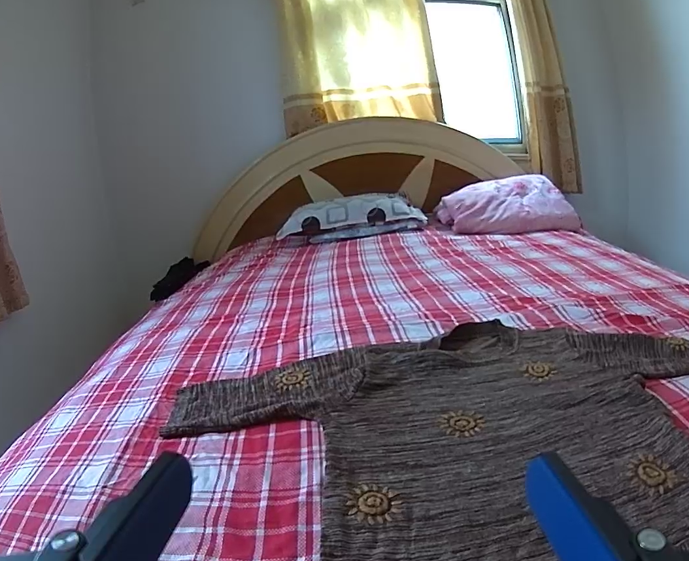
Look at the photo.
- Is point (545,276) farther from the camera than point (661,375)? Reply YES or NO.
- YES
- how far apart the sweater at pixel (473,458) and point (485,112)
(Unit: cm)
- 206.8 centimetres
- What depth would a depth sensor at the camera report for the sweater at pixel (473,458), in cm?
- 37.3 centimetres
